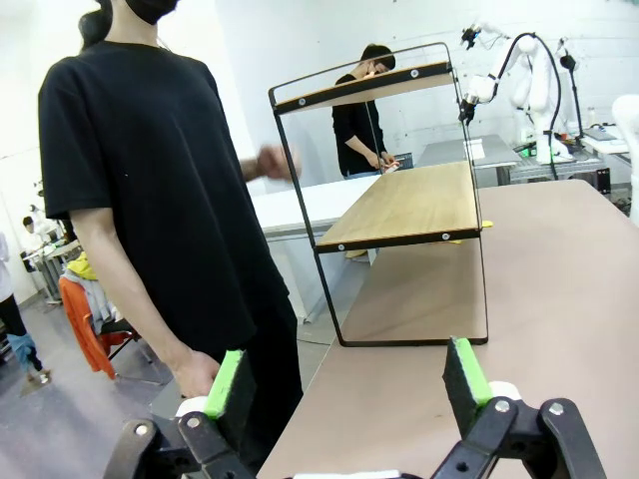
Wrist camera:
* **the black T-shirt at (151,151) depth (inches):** 21
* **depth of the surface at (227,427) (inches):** 4
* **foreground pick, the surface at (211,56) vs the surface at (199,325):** surface at (199,325)
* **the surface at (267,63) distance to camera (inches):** 87
